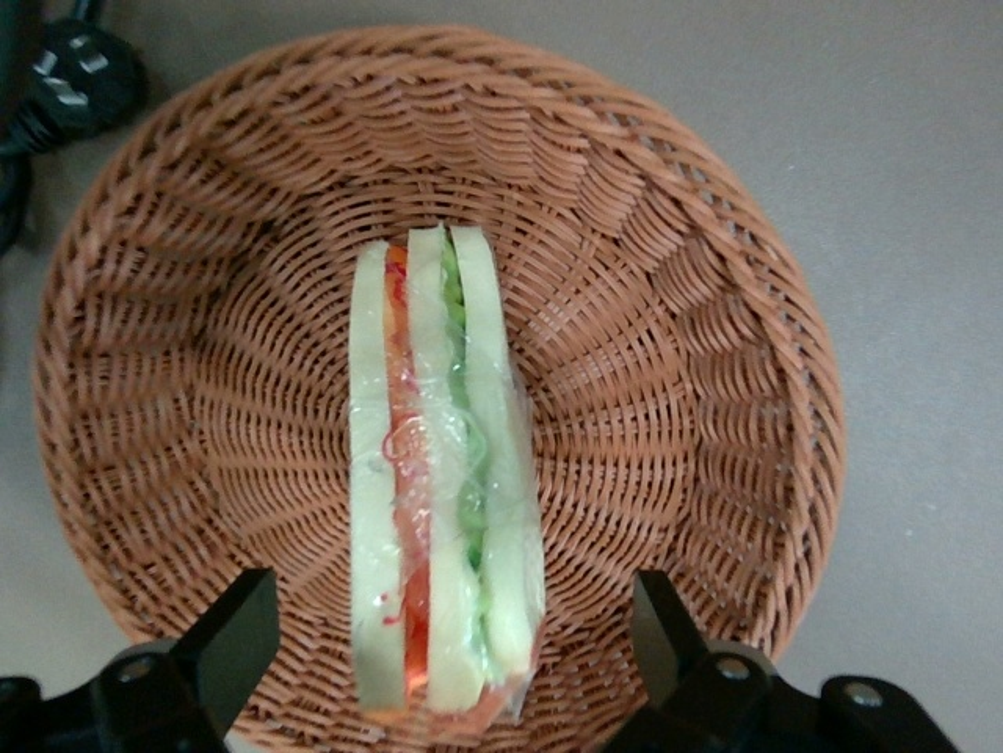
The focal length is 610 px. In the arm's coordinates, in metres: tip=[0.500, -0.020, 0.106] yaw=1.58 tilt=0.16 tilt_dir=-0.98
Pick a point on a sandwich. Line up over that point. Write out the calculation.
Sandwich: at (442, 488)
Spot straight below the gripper: (460, 579)
Error right in the picture ≈ -0.004 m
Error up in the picture ≈ 0.025 m
Picture right, in the arm's axes = (cos(yaw), sin(yaw)) = (cos(1.58), sin(1.58)) = (-0.009, 1.000)
Picture up, in the arm's axes = (-sin(yaw), cos(yaw)) = (-1.000, -0.009)
Move = error right * picture right + error up * picture up = -0.004 * (-0.009, 1.000) + 0.025 * (-1.000, -0.009) = (-0.025, -0.004) m
Goal = tip + move = (0.500, -0.020) + (-0.025, -0.004) = (0.475, -0.024) m
Distance to move = sqrt((-0.025)^2 + (-0.004)^2) = 0.025 m
Lined up to begin with (within 0.02 m)? 0.025 >= 0.02, so no
